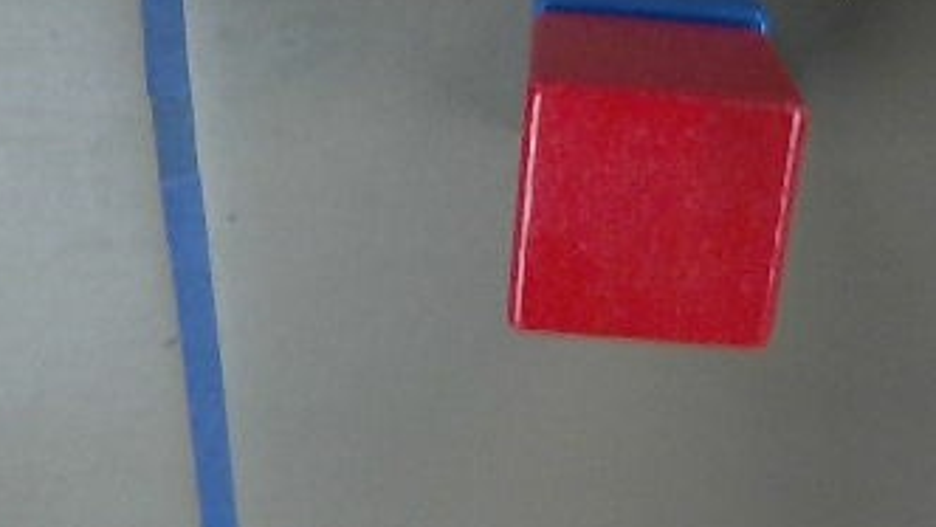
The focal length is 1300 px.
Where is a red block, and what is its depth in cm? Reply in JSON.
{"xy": [663, 131], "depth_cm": 22.9}
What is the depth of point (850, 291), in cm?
34.7
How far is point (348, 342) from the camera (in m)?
0.346
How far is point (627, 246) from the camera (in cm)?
23.5
